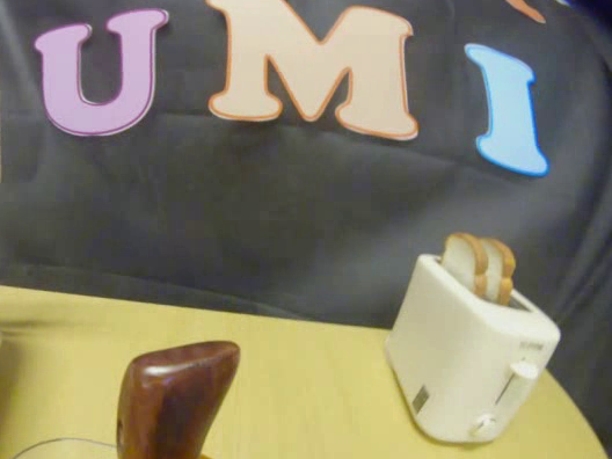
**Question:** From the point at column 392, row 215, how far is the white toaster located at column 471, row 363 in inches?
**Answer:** 15.3in

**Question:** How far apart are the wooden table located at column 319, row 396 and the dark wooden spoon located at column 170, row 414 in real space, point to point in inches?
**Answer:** 14.6in

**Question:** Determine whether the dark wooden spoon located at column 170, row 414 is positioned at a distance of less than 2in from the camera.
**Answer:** Nope

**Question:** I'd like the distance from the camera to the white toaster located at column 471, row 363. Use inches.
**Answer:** 13.3in

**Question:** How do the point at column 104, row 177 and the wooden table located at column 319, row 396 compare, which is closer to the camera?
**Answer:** The wooden table located at column 319, row 396

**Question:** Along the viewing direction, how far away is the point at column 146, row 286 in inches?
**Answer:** 25.6in

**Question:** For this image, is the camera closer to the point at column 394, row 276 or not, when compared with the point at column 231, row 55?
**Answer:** Nope

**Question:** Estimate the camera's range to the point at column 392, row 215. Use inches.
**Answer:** 27.0in

